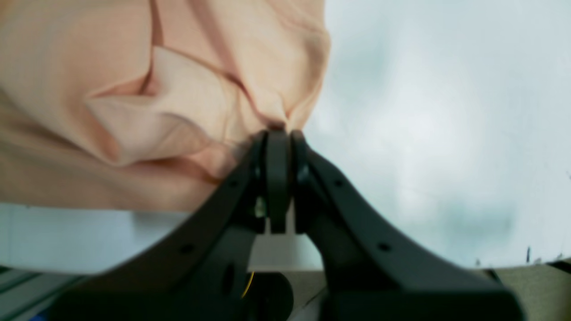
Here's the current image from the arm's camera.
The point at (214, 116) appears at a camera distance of 4.4 inches.
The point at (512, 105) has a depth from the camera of 5.8 inches.
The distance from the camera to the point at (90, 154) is 4.4 inches.
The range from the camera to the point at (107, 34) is 4.3 inches.
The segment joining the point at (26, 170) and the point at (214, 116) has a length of 3.7 inches.
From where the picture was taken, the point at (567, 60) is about 5.8 inches away.
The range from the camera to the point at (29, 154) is 4.4 inches.
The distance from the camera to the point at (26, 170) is 4.5 inches.
